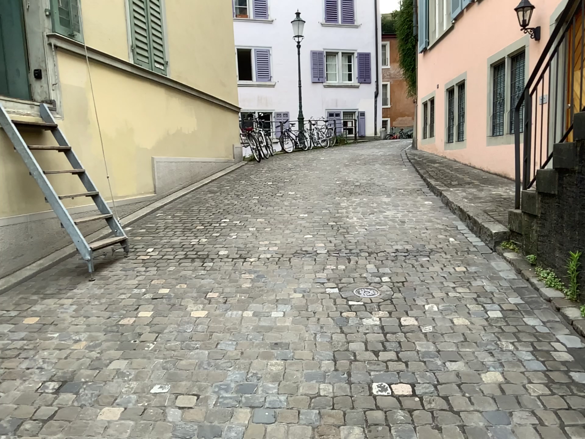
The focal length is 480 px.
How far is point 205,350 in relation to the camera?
275cm

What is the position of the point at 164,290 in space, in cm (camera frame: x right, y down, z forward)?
(-92, 53, 362)

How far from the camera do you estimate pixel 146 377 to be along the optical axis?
2.49m

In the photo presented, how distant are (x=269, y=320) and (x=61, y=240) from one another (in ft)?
7.69

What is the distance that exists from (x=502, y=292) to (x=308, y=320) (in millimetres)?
1425

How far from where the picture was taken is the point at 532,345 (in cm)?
272

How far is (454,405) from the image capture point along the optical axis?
2223mm

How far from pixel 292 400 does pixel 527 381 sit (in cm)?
117

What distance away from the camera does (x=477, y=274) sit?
376 cm

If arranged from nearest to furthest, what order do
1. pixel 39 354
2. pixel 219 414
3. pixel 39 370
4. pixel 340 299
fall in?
pixel 219 414 < pixel 39 370 < pixel 39 354 < pixel 340 299

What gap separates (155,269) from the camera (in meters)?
4.06

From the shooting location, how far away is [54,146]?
167 inches

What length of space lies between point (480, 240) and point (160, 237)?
3.16m

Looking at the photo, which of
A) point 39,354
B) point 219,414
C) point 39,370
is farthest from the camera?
point 39,354

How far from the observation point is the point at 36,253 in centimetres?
419

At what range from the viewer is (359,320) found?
3068 mm

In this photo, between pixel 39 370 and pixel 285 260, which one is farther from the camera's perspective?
pixel 285 260

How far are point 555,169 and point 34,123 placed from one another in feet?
13.8

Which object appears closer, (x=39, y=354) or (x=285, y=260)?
(x=39, y=354)

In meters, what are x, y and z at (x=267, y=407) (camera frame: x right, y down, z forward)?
(-0.09, 0.87, 2.24)

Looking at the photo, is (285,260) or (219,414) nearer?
(219,414)

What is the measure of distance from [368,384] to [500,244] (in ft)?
8.10

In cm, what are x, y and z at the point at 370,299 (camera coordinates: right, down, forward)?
(58, 56, 337)
